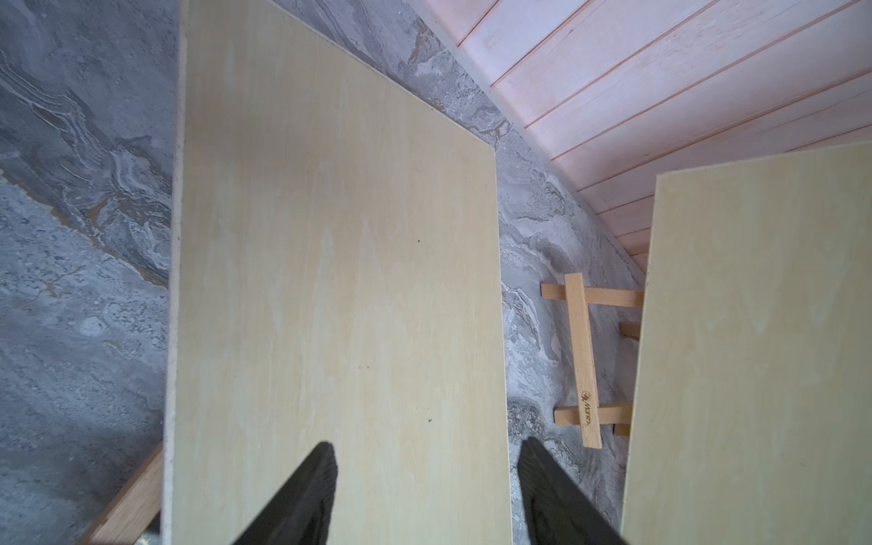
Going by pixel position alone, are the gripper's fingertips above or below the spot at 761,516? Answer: above
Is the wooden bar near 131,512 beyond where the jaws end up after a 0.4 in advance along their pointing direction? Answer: yes
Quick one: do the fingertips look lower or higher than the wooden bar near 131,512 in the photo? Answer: higher
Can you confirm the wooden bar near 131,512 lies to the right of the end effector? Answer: no
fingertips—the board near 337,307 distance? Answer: 12.4 cm
